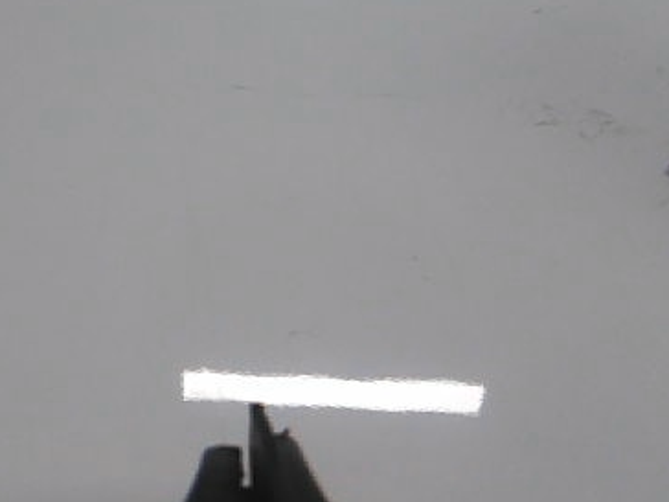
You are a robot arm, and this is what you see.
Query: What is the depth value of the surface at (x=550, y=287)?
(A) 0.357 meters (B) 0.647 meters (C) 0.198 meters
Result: (A) 0.357 meters
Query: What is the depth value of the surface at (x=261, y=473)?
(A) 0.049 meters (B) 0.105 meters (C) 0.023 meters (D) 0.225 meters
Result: (B) 0.105 meters
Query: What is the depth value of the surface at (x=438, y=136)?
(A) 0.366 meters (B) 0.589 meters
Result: (A) 0.366 meters
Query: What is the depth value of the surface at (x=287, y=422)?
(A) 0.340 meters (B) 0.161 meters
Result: (A) 0.340 meters
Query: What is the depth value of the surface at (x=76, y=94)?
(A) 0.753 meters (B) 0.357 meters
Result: (B) 0.357 meters
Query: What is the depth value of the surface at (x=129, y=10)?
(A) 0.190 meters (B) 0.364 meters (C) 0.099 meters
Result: (B) 0.364 meters
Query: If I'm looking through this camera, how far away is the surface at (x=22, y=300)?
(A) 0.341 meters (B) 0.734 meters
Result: (A) 0.341 meters
